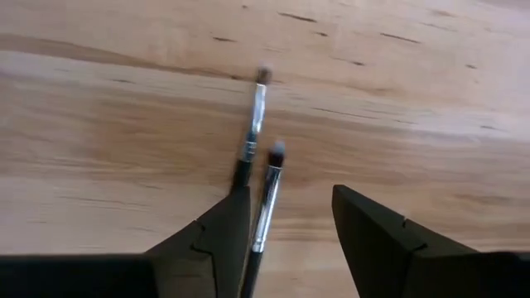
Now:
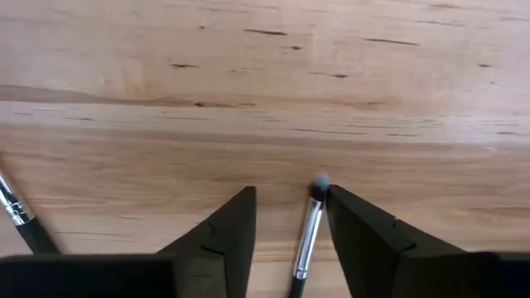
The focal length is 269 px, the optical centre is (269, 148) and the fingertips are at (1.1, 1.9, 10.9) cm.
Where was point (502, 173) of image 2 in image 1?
[485, 163]
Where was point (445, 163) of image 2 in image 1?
[439, 149]
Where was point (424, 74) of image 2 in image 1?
[425, 69]
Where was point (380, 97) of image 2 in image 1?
[389, 85]
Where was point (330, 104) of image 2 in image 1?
[348, 88]
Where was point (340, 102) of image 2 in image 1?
[356, 86]
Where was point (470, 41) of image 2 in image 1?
[461, 45]
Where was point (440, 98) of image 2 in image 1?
[436, 90]
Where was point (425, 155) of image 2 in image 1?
[424, 140]
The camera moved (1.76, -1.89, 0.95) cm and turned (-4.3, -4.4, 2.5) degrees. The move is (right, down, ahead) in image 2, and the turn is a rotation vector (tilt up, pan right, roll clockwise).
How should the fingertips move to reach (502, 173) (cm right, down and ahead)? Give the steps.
Match in image 1: (485, 163)
Lens distortion: small
Without the rotation = (485, 163) rotated by (4.3, 4.4, -2.5) degrees = (521, 133)
Disparity in y = 133 - 173 = -40 px
Pixels from centre = 133 - 148 = -15 px
Depth = (focal length * move down - pixels from centre * move ahead) / disparity = (269 * (-1.89) - (-15) * 0.95) / (-40) = (-508.41 - (-14.25)) / (-40) = -494.16 / (-40) = 12.4 cm
Right of the camera: about 10.9 cm
Down from the camera: about 1.1 cm
From the fingertips = (right, down, depth) - fingertips = (10.9, 1.1, 12.4) - (1.1, 1.9, 10.9) = (9.8, -0.8, 1.5) cm
Between the fingers? no
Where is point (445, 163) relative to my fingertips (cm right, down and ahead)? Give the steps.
Match in image 1: (439, 149)
Lens distortion: small
Without the rotation = (439, 149) rotated by (4.3, 4.4, -2.5) degrees = (470, 120)
Disparity in y = 120 - 163 = -43 px
Pixels from centre = 120 - 148 = -28 px
Depth = (focal length * move down - pixels from centre * move ahead) / disparity = (269 * (-1.89) - (-28) * 0.95) / (-43) = (-508.41 - (-26.6)) / (-43) = -481.81 / (-43) = 11.2 cm
Right of the camera = (x - centre x) * depth / focal length = (445 - 269) * 11.2 / 269 = 7.3 cm
Down from the camera = (y - centre y) * depth / focal length = (163 - 148) * 11.2 / 269 = 0.6 cm
From the fingertips = (right, down, depth) - fingertips = (7.3, 0.6, 11.2) - (1.1, 1.9, 10.9) = (6.2, -1.3, 0.3) cm
Between the fingers? no
